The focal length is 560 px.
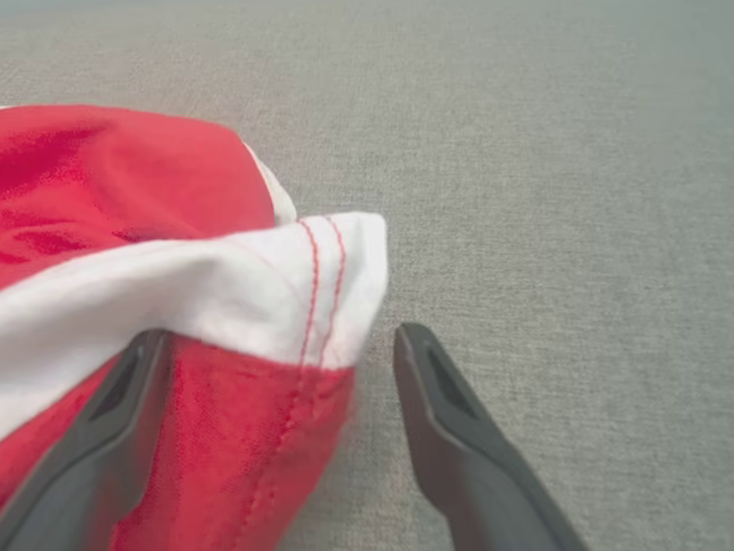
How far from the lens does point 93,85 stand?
0.256 metres

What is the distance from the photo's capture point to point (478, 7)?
299 mm

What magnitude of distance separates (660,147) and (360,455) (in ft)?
0.493

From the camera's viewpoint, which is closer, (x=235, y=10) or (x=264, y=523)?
(x=264, y=523)

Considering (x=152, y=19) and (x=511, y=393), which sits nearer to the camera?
(x=511, y=393)

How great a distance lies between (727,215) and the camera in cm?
18.2

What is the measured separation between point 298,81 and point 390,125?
5.6cm

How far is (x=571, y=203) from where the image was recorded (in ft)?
0.610

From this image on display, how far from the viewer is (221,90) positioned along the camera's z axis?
24.4cm

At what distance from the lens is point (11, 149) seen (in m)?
0.140

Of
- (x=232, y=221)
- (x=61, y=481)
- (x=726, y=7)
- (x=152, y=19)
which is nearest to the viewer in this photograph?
(x=61, y=481)

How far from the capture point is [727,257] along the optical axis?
17.0 cm

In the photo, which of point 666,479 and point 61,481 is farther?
point 666,479

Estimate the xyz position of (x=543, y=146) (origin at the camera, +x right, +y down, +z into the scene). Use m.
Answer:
(0.060, -0.044, 0.207)

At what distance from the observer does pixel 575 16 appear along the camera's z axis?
28.4 cm

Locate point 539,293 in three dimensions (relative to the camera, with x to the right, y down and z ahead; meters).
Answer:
(0.046, 0.005, 0.162)

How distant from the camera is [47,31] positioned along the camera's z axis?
0.321 meters

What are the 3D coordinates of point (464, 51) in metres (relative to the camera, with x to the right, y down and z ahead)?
(0.042, -0.099, 0.262)

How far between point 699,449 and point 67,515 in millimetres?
130

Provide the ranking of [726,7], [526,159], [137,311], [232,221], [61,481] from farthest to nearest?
[726,7] → [526,159] → [232,221] → [137,311] → [61,481]

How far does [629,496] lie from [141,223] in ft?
0.403

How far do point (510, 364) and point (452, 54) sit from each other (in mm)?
164

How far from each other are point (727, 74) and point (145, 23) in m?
0.288
